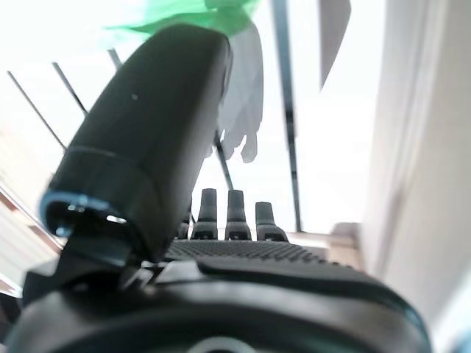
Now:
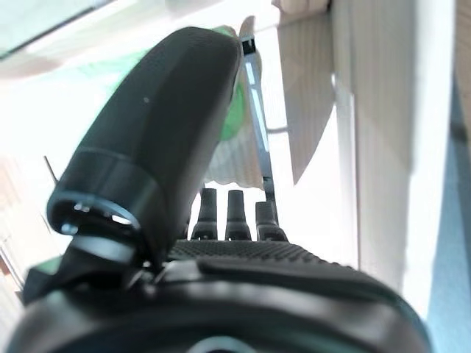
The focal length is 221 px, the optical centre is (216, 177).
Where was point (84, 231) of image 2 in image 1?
on the gripper
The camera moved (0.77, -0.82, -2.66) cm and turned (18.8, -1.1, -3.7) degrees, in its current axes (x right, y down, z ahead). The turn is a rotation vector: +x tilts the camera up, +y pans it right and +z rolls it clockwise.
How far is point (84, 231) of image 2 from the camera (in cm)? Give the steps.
Same point in image 1: it moves with the camera, so can't triangulate
Depth by eye ≈ 4.8 cm
